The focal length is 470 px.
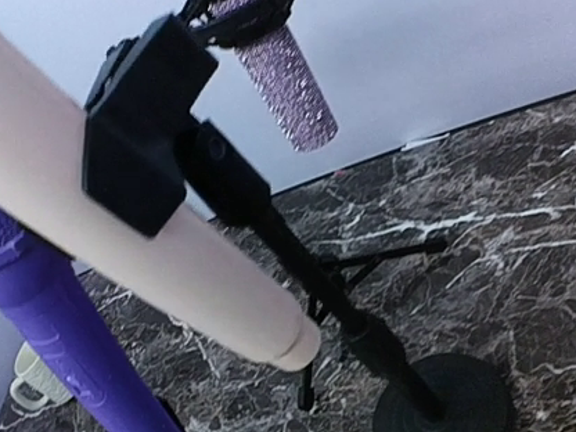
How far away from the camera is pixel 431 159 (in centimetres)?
53.5

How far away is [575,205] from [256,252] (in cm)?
38.1

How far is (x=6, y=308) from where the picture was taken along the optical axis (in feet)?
0.511

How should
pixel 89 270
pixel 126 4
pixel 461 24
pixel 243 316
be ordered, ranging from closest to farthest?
pixel 243 316 → pixel 461 24 → pixel 126 4 → pixel 89 270

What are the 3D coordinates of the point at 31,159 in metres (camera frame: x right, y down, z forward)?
(-0.058, -0.014, 0.097)

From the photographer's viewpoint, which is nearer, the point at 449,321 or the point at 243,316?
the point at 243,316

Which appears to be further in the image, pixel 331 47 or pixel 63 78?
pixel 63 78

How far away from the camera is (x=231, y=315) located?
0.151 m

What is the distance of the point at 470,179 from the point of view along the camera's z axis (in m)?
0.478

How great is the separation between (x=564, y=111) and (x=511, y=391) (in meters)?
0.329

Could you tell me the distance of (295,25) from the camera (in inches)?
20.59

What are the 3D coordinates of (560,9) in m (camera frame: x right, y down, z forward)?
(0.298, -0.238, 0.436)

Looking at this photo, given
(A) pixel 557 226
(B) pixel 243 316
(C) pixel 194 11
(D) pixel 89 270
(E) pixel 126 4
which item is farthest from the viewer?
(D) pixel 89 270

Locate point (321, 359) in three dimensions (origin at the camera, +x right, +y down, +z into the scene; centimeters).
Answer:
(3.1, 13.3, 42.7)

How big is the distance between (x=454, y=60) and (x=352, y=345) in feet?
1.332

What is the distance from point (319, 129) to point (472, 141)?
0.270 m

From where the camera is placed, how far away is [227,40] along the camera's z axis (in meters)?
0.266

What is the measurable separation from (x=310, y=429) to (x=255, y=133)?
0.402 meters

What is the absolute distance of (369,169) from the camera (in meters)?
0.590

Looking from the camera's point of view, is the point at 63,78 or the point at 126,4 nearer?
the point at 126,4

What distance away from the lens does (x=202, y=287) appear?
0.140 meters

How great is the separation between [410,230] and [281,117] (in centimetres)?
21.8

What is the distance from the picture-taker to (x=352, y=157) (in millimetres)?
640
